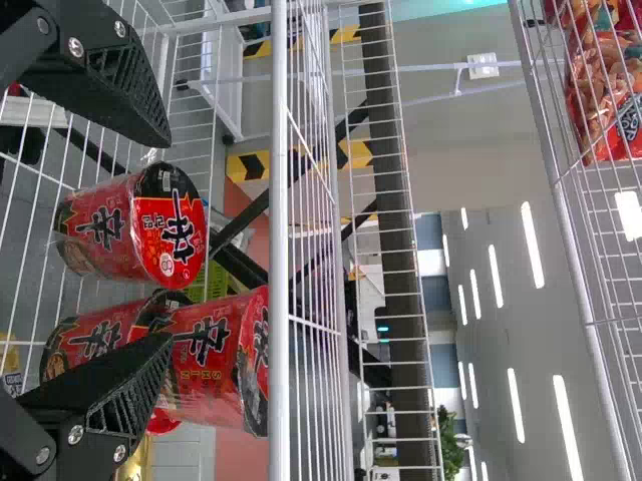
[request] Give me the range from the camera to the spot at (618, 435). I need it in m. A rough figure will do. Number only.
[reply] 0.39
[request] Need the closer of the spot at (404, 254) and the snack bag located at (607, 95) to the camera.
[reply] snack bag located at (607, 95)
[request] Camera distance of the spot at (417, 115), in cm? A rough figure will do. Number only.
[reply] 169
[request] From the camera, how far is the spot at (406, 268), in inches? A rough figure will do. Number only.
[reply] 19
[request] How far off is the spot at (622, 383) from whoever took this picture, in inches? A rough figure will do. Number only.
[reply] 16
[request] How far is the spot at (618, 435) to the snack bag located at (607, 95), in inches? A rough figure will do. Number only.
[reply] 13
